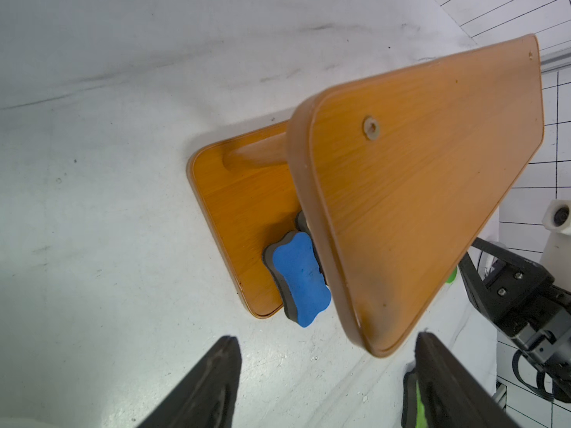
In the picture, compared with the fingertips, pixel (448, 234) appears higher.
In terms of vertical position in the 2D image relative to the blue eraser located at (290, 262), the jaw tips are further down.
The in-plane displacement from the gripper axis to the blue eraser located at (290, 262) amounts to 1 inch left and 2 inches down.
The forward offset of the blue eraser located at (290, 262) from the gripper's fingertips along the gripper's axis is 4 inches.
